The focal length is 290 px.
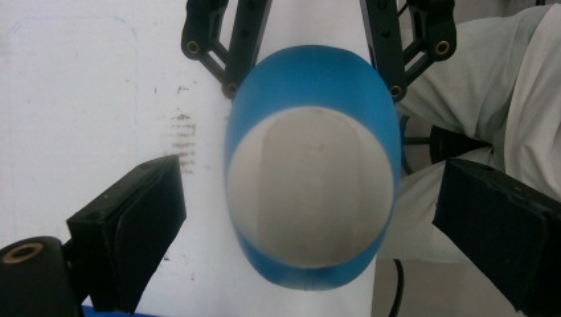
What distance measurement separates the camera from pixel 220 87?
1.107ft

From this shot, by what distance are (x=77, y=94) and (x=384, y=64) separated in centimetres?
38.8

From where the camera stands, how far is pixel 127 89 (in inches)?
13.84

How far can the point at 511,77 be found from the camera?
1.293 feet

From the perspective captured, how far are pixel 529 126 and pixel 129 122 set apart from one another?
1.710 feet

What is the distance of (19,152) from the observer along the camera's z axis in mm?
378

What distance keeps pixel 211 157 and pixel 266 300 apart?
0.188 metres

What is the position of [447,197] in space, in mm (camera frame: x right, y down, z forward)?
(59, 14, 101)

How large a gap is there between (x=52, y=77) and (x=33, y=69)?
0.089 feet

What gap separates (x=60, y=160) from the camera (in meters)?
0.371

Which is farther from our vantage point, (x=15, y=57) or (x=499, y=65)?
(x=499, y=65)

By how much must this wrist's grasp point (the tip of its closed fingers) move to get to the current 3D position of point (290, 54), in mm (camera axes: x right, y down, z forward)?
(-7, -35, -37)

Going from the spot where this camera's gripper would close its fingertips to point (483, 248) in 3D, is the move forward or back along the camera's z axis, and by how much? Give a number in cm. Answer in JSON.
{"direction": "back", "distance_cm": 2.7}

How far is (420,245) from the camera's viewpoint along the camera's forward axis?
45.7 cm

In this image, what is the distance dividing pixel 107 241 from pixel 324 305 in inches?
13.05

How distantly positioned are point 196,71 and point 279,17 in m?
0.115

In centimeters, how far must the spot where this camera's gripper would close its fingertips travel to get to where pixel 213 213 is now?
26.2

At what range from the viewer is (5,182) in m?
0.384

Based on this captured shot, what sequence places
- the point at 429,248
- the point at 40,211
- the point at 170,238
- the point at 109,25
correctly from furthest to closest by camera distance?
the point at 429,248 → the point at 40,211 → the point at 109,25 → the point at 170,238

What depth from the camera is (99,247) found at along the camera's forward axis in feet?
0.229

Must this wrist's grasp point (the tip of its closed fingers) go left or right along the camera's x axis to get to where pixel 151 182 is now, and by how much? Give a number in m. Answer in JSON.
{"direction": "left", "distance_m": 0.050}

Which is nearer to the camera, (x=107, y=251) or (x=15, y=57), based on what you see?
(x=107, y=251)

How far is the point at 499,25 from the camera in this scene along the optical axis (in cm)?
40.0

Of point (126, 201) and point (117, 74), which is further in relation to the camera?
point (117, 74)

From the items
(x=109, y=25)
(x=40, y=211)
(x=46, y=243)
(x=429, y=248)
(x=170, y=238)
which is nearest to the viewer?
(x=46, y=243)

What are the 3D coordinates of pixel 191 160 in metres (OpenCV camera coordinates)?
(-0.109, 0.002, 0.349)

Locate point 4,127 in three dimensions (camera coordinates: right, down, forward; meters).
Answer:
(-0.364, -0.041, 0.377)
